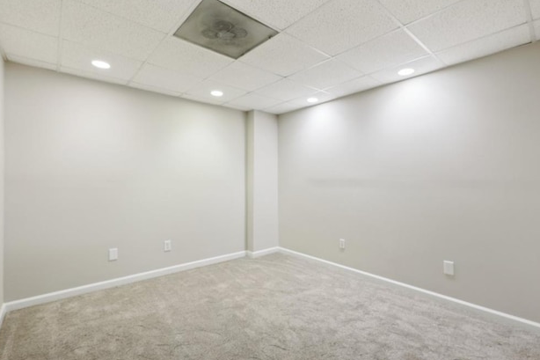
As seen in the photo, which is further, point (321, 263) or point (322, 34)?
point (321, 263)

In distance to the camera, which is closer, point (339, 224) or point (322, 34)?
point (322, 34)

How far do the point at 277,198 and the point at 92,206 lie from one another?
8.76ft

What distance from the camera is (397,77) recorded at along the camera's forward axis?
9.89ft

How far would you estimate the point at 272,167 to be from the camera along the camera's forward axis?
4.67 m

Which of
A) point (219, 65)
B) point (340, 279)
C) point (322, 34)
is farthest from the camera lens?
point (340, 279)

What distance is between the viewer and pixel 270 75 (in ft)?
9.70

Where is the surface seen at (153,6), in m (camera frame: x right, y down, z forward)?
(-0.76, -1.14, 1.79)

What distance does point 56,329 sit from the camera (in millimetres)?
2310

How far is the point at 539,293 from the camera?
2.21 m

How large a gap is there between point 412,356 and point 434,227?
1372 millimetres

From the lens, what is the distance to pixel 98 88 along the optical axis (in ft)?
10.4

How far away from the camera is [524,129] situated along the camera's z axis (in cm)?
228

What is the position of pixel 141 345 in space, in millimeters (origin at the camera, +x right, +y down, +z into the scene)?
(-981, 1261, 2086)

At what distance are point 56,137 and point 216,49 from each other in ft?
6.51

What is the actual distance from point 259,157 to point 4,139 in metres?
3.02

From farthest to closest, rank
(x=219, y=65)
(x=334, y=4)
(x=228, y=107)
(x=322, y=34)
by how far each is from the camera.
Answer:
(x=228, y=107) → (x=219, y=65) → (x=322, y=34) → (x=334, y=4)

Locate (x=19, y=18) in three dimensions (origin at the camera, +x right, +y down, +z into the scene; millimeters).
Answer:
(-1767, -1137, 1942)

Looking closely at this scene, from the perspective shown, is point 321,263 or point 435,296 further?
point 321,263

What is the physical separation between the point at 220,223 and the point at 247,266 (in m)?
0.78

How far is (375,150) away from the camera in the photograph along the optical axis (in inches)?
133

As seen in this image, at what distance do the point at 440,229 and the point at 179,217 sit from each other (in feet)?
10.5

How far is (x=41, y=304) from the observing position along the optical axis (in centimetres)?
276
